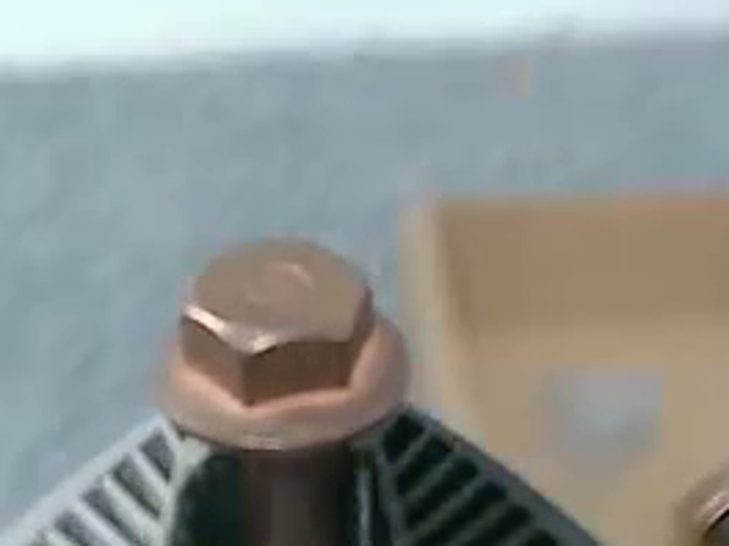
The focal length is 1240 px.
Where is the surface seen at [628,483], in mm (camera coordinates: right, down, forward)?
(61, 49, 288)

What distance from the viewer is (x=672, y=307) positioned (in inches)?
13.10

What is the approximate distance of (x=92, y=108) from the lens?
1.308 feet

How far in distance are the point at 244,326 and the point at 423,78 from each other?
0.334 m

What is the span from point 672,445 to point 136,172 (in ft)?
0.576

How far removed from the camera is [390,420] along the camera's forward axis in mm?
103

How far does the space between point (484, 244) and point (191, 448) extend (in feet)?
0.698

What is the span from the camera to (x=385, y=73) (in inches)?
16.72

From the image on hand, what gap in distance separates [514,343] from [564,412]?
0.026 metres

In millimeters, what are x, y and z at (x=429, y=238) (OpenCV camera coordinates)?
(15, -8, 287)

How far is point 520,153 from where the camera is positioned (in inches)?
15.49

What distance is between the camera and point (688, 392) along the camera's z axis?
1.019ft

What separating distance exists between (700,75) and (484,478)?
1.188ft

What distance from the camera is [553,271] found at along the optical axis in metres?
0.319

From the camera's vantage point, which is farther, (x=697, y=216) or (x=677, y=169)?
(x=677, y=169)

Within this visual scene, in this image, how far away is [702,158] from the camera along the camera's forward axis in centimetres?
39.6

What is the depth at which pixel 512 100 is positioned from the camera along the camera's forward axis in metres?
0.416

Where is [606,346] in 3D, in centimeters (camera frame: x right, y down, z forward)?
(6.3, 1.9, 32.1)

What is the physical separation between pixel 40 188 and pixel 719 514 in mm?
211
